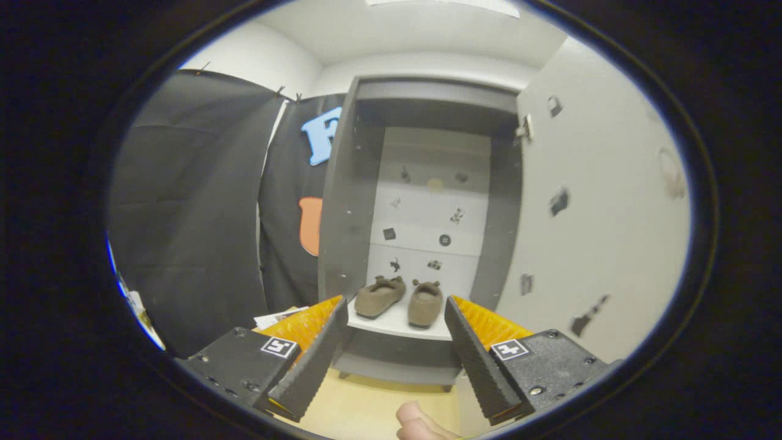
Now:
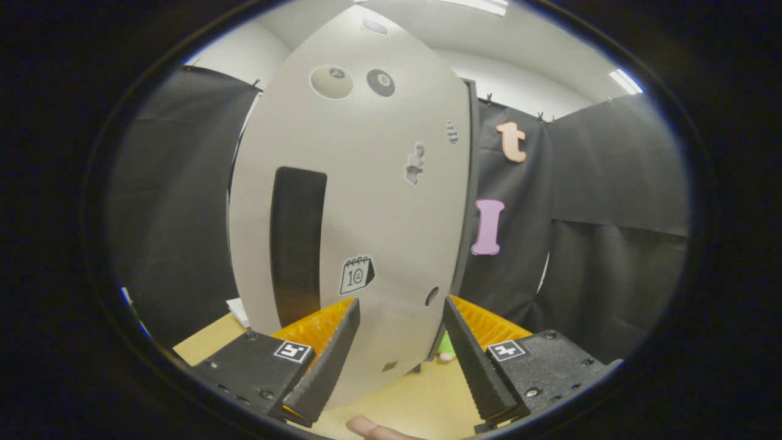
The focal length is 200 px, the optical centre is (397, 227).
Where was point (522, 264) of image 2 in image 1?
hidden
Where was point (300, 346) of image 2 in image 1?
on the gripper
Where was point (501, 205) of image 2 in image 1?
hidden
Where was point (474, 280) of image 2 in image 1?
hidden
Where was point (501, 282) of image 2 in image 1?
hidden
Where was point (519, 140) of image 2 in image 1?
hidden
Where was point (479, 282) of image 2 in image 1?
hidden
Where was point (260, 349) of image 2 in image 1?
on the gripper
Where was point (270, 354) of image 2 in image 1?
on the gripper
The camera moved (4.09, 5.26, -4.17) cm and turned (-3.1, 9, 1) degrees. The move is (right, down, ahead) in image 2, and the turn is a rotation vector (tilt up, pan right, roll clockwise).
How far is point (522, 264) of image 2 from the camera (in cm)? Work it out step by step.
Same point in image 1: hidden, so can't triangulate
Estimated depth ≈ 102.0 cm
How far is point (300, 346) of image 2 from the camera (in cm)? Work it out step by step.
Same point in image 1: it moves with the camera, so can't triangulate
Estimated depth ≈ 7.1 cm
